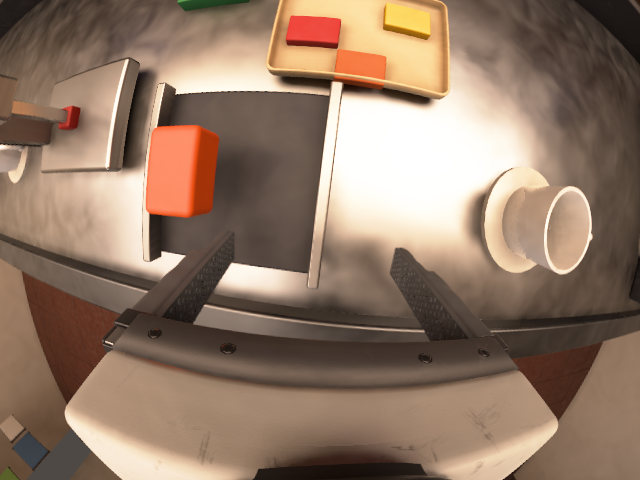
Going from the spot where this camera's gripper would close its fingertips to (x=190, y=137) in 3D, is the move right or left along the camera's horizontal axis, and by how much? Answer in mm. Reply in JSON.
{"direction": "left", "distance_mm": 75}

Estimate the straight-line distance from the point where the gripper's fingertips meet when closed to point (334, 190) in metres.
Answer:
0.079

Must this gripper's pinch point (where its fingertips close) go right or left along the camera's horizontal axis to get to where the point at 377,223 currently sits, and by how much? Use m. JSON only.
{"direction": "right", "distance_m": 0.062}

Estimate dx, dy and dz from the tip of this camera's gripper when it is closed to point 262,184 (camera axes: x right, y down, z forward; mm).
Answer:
(-45, -58, 11)

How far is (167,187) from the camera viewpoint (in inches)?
5.75

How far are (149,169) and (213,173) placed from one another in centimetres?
4.7

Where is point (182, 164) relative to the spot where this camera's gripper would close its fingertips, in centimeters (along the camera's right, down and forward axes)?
(-8.1, -5.8, -6.5)

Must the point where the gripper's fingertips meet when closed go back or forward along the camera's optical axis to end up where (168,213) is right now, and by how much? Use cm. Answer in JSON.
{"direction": "back", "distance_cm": 5.8}

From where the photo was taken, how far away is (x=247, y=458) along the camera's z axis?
0.036m

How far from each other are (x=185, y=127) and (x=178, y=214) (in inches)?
2.19

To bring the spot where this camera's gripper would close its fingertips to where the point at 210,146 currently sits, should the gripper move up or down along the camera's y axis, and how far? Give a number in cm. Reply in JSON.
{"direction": "up", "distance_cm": 7.4}

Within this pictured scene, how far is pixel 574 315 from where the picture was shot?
28.0 cm

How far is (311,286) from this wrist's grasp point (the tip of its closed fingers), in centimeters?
2.7

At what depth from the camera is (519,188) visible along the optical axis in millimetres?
233

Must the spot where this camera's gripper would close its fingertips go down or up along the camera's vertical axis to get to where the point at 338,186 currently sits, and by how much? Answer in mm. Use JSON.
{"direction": "up", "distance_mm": 63}

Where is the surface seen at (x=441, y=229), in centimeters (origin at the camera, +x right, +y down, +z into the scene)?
(13.0, -1.1, 26.0)

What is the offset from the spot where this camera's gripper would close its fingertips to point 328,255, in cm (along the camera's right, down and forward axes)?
(1.3, 0.5, 6.0)

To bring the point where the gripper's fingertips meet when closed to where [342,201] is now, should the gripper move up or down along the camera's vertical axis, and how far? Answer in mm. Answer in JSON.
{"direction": "up", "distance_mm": 49}

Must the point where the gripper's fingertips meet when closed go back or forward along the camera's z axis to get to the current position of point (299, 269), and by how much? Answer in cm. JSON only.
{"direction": "forward", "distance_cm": 2.4}

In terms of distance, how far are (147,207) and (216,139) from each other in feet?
0.222
